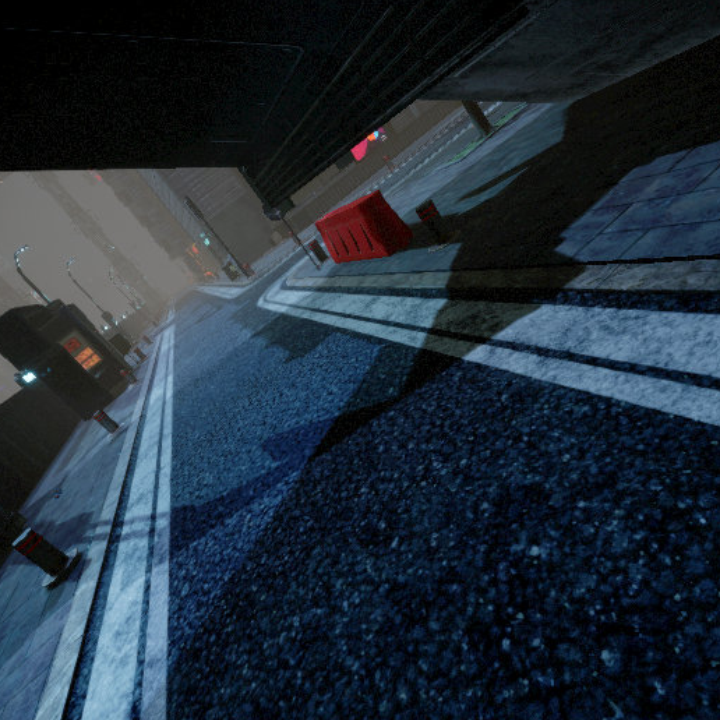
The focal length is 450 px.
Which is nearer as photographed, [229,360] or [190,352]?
[229,360]

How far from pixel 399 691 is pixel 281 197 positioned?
595 cm

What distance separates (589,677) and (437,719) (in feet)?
1.76

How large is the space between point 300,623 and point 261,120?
437 centimetres

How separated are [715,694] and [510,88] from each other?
7.72 m

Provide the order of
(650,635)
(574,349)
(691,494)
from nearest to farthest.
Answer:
(650,635) < (691,494) < (574,349)

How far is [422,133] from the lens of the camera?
2265 cm

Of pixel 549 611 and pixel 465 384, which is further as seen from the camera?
pixel 465 384

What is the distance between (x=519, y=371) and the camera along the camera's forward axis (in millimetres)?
2914

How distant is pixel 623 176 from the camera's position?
4.28 metres

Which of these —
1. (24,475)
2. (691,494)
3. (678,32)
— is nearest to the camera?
(691,494)

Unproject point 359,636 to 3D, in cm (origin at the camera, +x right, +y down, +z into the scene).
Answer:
(-1, 126, 202)

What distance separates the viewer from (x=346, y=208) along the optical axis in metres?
7.48

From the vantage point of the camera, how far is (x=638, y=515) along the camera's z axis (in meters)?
1.78

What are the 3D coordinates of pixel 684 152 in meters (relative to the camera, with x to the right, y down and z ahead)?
(2.65, -1.71, 3.93)

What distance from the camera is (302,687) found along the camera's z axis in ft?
6.46

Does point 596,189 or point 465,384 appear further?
point 596,189

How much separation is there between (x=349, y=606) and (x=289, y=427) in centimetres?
225

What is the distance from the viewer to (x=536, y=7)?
4776 millimetres

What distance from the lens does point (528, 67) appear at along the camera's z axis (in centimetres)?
630

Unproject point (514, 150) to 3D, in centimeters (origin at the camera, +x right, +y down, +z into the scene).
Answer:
(256, -354, 781)

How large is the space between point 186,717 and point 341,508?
1.32 m

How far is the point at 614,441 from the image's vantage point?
82.9 inches
